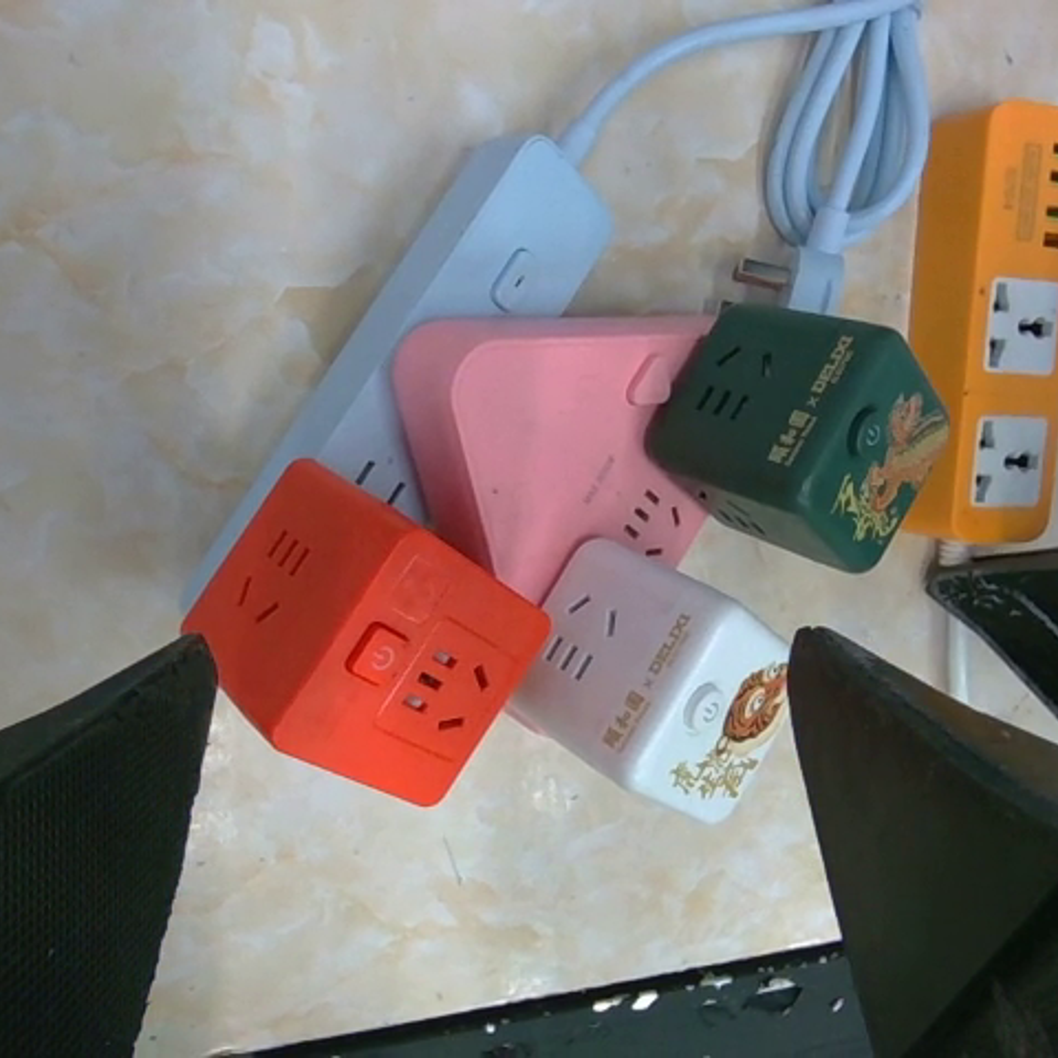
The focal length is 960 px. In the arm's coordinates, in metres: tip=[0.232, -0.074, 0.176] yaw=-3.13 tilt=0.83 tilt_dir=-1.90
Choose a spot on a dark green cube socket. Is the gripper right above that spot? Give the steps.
Dark green cube socket: at (799, 428)
Where the gripper would land: (400, 585)
Error right in the picture ≈ 0.107 m
Error up in the picture ≈ 0.035 m
Picture right, in the arm's axes = (cos(yaw), sin(yaw)) = (cos(-3.13), sin(-3.13)) = (-1.000, -0.012)
Picture up, in the arm's axes = (-sin(yaw), cos(yaw)) = (0.012, -1.000)
Move = error right × picture right + error up × picture up = 0.107 × (-1.000, -0.012) + 0.035 × (0.012, -1.000) = (-0.107, -0.036) m
New position = tip + move = (0.232, -0.074) + (-0.107, -0.036) = (0.125, -0.110) m
Length of the move = √((-0.107)² + (-0.036)²) = 0.113 m
Lined up (within 0.02 m)? 0.113 ≥ 0.02, so no
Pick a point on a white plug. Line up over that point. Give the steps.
White plug: at (657, 693)
Where the gripper would land: (400, 585)
Error right in the picture ≈ 0.067 m
Error up in the picture ≈ -0.032 m
Picture right, in the arm's axes = (cos(yaw), sin(yaw)) = (cos(-3.13), sin(-3.13)) = (-1.000, -0.012)
Picture up, in the arm's axes = (-sin(yaw), cos(yaw)) = (0.012, -1.000)
Move = error right × picture right + error up × picture up = 0.067 × (-1.000, -0.012) + (-0.032) × (0.012, -1.000) = (-0.067, 0.031) m
New position = tip + move = (0.232, -0.074) + (-0.067, 0.031) = (0.165, -0.043) m
Length of the move = √((-0.067)² + 0.031²) = 0.074 m
Lined up before moving (within 0.02 m)? 0.074 ≥ 0.02, so no
